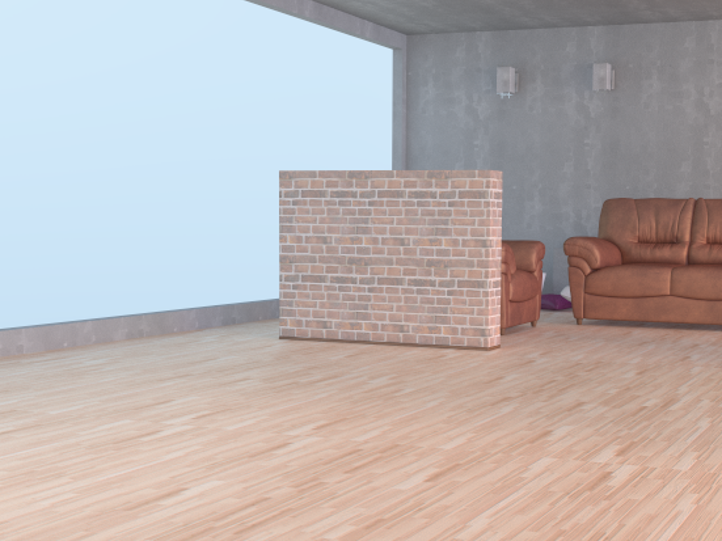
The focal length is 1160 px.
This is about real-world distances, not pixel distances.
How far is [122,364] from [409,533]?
3571mm

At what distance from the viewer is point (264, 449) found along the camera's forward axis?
3.86 meters

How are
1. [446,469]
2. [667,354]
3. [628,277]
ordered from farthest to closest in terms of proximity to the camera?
[628,277] > [667,354] > [446,469]

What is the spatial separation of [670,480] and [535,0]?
20.8 ft

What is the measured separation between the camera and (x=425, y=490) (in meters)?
3.25

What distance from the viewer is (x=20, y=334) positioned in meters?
6.57

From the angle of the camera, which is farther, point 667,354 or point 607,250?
point 607,250

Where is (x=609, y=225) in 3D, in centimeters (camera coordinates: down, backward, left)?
(-36, -909, -197)

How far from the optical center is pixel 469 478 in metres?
3.40

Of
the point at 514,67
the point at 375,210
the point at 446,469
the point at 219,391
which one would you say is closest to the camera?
the point at 446,469

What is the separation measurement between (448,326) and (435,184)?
0.85 meters

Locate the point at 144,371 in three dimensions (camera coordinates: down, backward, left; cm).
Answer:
(50, -585, 106)

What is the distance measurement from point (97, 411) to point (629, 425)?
2060mm

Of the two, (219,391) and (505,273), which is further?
(505,273)

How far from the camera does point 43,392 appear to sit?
515cm

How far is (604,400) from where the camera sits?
490 centimetres

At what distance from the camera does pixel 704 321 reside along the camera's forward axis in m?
8.08

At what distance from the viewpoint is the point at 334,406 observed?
474 centimetres

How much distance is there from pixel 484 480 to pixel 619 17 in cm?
711

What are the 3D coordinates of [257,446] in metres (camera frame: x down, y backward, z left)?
(0.59, -3.92, 0.35)

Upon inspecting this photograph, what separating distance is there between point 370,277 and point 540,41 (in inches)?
163

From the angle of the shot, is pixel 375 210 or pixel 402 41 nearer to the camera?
pixel 375 210

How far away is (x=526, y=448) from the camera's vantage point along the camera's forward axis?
385 cm
